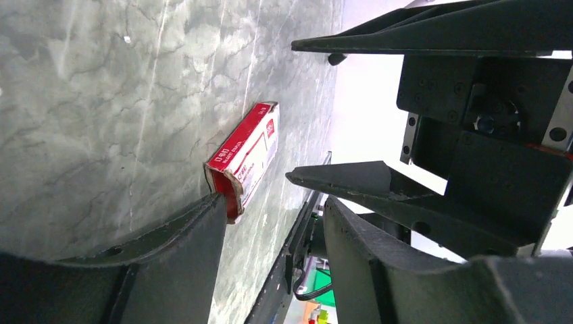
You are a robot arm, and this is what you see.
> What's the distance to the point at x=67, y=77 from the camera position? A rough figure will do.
68 mm
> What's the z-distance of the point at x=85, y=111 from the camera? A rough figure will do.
73 mm
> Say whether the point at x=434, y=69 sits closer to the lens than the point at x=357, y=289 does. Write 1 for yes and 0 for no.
0
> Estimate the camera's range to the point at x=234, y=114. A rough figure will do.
158 mm
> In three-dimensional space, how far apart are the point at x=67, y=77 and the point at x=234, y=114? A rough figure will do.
94 mm
